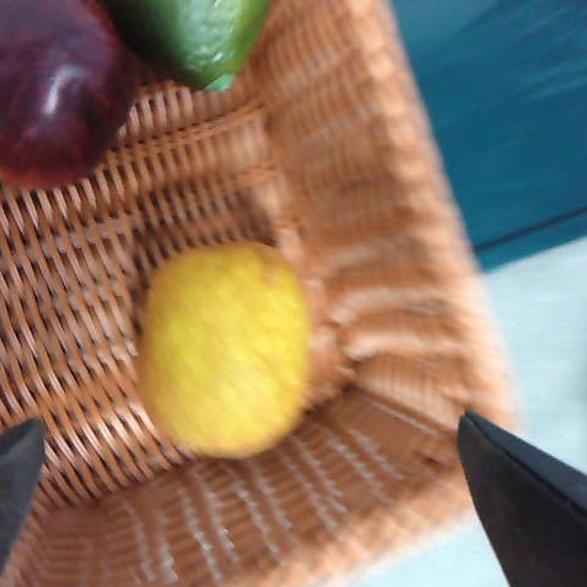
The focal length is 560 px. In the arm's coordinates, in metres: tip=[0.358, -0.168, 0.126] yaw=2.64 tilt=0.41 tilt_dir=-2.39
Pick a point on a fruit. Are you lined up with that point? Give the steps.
Fruit: at (223, 344)
Going straight down, the gripper lands at: (238, 400)
Error right in the image ≈ -0.004 m
Error up in the image ≈ 0.017 m
Image right, in the arm's axes = (cos(yaw), sin(yaw)) = (cos(2.64), sin(2.64)) = (-0.877, 0.481)
Image up, in the arm's axes = (-sin(yaw), cos(yaw)) = (-0.481, -0.877)
Move = error right · image right + error up · image up = -0.004 · (-0.877, 0.481) + 0.017 · (-0.481, -0.877) = (-0.005, -0.017) m
Goal = tip + move = (0.358, -0.168) + (-0.005, -0.017) = (0.353, -0.185) m
Distance to move = √((-0.005)² + (-0.017)²) = 0.018 m
Lined up (within 0.02 m)? 0.018 < 0.02, so yes
